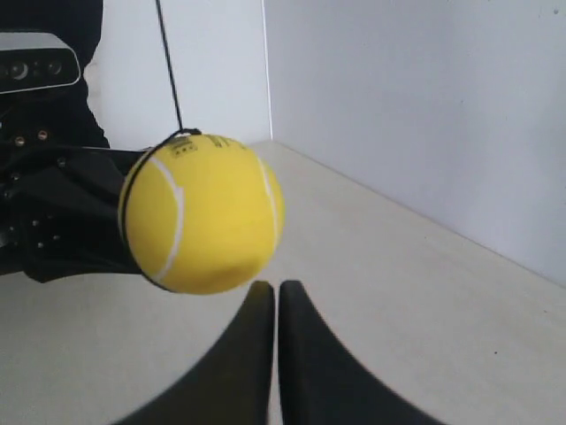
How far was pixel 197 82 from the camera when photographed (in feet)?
2.747

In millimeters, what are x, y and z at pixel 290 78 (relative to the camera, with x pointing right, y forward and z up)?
(16, 830, 220)

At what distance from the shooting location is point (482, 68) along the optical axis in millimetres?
475

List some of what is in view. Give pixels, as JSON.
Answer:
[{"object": "ball", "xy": [202, 213]}]

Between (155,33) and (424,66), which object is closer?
(424,66)

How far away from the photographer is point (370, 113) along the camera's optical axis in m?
0.659

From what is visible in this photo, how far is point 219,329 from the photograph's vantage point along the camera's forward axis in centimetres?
43.7

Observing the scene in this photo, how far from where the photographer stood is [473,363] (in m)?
0.378

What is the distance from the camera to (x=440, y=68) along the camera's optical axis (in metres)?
0.522

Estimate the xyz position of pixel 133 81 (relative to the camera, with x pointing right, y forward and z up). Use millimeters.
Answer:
(-263, 778, 199)

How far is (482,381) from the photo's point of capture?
36.0 centimetres

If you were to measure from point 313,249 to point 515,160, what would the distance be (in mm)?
253

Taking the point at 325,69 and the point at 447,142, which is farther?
the point at 325,69

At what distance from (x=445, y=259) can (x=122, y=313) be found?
37.3 centimetres

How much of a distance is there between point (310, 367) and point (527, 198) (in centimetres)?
47.3

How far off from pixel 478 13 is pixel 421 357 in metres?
0.350

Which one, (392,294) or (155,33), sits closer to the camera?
(392,294)

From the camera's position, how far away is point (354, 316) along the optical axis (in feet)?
1.453
